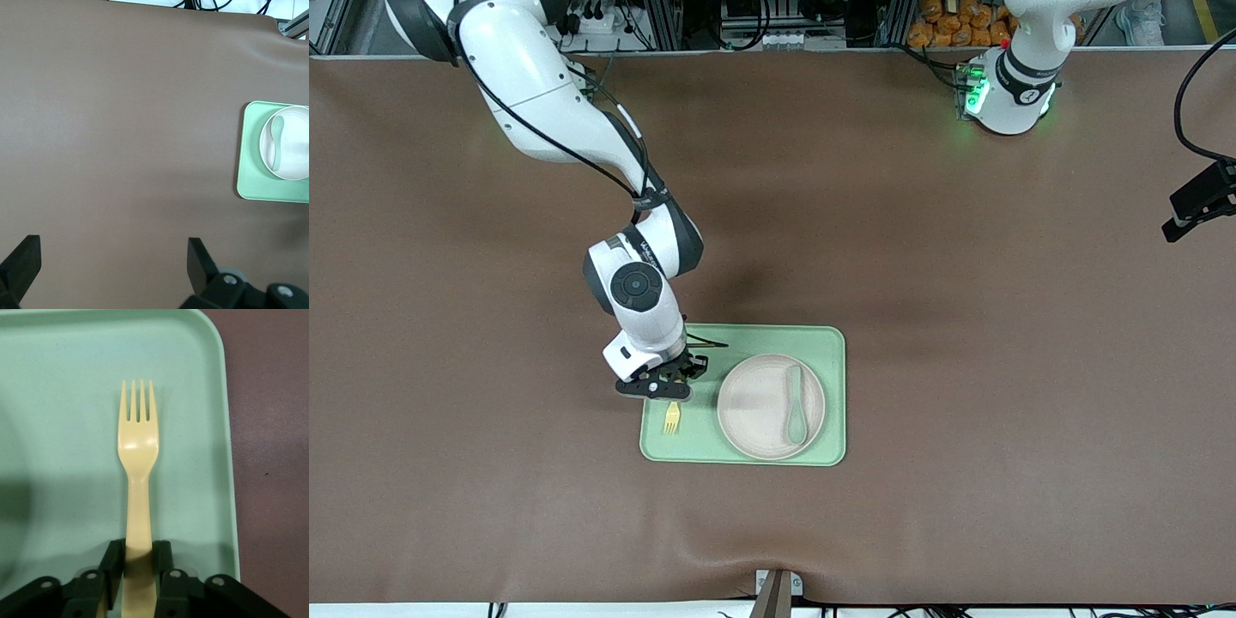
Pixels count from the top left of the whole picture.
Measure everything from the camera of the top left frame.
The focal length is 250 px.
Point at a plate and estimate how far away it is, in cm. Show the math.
Position in the image: (302, 144)
Edge pixels: (294, 105), (294, 179)
Apparent size = 179 − 105 = 74 px
True size ≈ 19.7 cm
Distance from the camera = focal length × true size / apparent size = 250 × 19.7 / 74 = 66.6 cm
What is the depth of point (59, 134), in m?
0.63
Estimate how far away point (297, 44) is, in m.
0.68
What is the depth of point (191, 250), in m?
0.14
